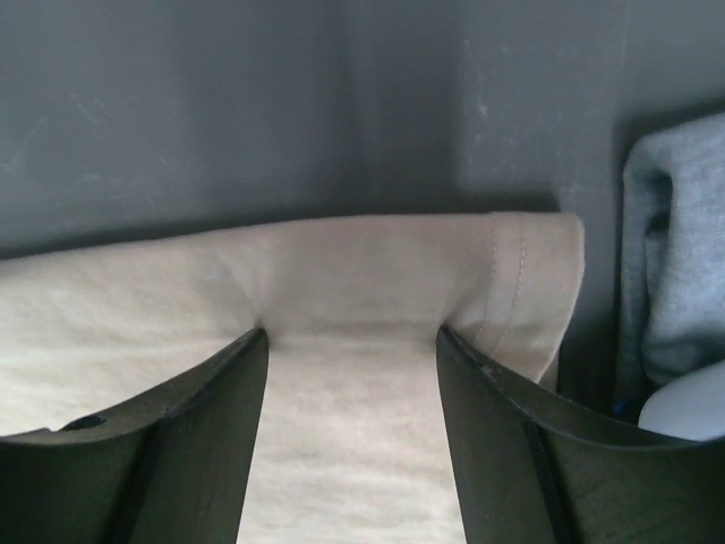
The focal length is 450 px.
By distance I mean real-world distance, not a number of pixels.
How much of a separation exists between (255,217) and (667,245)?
111 mm

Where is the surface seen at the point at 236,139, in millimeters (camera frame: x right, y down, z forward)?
(-33, -36, 117)

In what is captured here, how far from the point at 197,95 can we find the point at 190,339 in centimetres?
7.7

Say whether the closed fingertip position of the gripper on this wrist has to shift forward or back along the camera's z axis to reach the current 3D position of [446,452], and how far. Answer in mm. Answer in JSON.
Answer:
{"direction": "forward", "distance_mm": 33}

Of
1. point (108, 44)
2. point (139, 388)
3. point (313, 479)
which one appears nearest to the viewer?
point (108, 44)

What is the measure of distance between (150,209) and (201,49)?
0.05 metres

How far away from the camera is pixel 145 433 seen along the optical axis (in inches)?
2.56

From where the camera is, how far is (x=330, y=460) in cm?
18.3

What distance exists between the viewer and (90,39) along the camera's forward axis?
0.10m

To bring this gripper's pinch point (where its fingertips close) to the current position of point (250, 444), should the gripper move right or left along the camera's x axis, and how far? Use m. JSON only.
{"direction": "left", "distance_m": 0.027}

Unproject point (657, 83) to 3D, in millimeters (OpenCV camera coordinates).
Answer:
(74, -48, 109)

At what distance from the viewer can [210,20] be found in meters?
0.10

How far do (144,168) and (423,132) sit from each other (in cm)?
7.6

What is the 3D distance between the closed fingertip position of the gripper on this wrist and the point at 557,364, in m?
0.07

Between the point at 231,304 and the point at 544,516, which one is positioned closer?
the point at 544,516

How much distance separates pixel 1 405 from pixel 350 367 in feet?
0.43

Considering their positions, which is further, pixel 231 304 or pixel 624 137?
pixel 231 304

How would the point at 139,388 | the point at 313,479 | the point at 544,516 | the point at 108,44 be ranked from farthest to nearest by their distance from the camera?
the point at 313,479 > the point at 139,388 > the point at 108,44 > the point at 544,516

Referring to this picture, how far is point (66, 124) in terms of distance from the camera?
11.4 cm

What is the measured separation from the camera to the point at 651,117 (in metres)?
0.11

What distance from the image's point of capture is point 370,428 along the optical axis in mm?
173

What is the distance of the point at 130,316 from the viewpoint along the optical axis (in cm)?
14.1

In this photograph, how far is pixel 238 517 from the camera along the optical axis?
112mm

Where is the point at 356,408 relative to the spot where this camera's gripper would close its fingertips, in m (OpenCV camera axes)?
(0.001, 0.030, 0.018)

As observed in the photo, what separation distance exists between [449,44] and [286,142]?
4.7cm

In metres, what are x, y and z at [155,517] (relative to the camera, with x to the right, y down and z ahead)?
(-0.032, 0.037, 0.067)

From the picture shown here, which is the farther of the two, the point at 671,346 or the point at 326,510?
the point at 326,510
